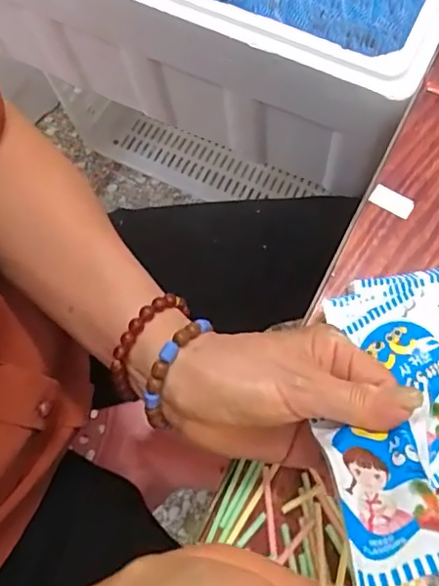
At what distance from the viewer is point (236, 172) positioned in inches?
44.34

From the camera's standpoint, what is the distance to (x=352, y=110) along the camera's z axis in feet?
1.563

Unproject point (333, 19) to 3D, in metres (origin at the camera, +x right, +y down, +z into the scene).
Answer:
(0.133, -0.320, 0.594)

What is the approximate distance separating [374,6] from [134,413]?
52.0 cm

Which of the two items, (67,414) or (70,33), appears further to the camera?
(70,33)

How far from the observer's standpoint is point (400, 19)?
0.582 metres

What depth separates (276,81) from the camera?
490 mm

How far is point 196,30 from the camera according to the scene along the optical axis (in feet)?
1.566

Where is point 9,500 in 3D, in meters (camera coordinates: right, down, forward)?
(-0.135, 0.132, 0.406)

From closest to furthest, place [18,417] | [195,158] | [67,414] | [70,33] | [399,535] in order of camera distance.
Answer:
[399,535], [18,417], [67,414], [70,33], [195,158]

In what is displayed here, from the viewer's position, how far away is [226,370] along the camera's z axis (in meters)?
0.278

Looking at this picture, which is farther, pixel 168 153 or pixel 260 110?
pixel 168 153

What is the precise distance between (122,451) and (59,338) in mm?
172

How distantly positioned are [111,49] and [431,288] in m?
0.427

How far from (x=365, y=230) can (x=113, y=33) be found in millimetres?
343

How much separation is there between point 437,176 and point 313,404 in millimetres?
236

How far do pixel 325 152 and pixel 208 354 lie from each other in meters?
0.354

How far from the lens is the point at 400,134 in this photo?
420mm

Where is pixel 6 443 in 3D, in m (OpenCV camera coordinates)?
(-0.127, 0.088, 0.370)

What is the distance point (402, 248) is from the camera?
0.394m

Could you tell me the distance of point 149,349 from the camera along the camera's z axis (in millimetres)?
302

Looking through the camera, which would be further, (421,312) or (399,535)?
(421,312)

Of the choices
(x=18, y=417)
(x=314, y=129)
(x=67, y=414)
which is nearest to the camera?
(x=18, y=417)
